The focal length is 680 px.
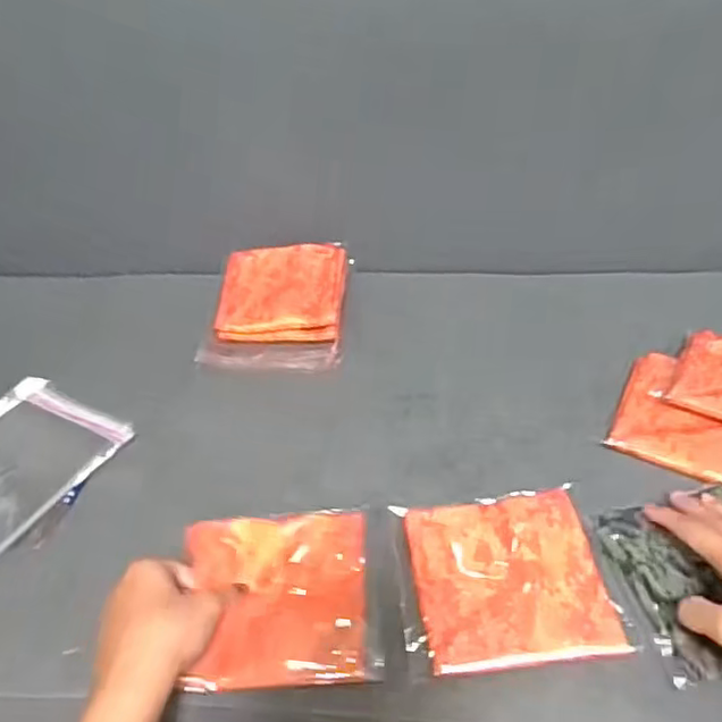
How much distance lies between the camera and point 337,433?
59.1cm

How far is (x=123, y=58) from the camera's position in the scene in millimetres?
670

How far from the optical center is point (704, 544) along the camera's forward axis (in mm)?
427

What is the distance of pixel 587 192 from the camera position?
2.372 feet

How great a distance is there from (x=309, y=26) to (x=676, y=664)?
0.70 meters

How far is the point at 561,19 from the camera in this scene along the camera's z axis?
728 mm

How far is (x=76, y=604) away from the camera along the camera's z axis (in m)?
0.50

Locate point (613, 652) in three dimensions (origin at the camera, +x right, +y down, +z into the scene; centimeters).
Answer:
(15.4, 17.8, 41.3)

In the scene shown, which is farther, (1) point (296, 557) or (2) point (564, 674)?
(1) point (296, 557)

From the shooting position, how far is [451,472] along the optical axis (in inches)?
21.59

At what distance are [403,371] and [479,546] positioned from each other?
0.22 m

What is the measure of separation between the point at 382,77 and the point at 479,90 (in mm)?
113

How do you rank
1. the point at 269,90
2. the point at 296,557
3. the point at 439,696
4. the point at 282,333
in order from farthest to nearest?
1. the point at 269,90
2. the point at 282,333
3. the point at 296,557
4. the point at 439,696

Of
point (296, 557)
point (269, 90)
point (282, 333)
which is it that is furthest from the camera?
point (269, 90)

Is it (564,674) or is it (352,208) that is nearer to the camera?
(564,674)

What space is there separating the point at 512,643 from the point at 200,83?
0.61 meters

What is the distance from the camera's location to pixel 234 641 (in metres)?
0.44

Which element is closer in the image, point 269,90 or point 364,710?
point 364,710

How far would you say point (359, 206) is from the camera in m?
0.78

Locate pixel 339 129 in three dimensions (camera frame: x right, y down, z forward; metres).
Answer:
(-0.024, -0.265, 0.775)

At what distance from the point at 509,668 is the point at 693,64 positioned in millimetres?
588

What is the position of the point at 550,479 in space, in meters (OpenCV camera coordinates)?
(0.149, 0.093, 0.532)

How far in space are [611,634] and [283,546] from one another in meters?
0.22
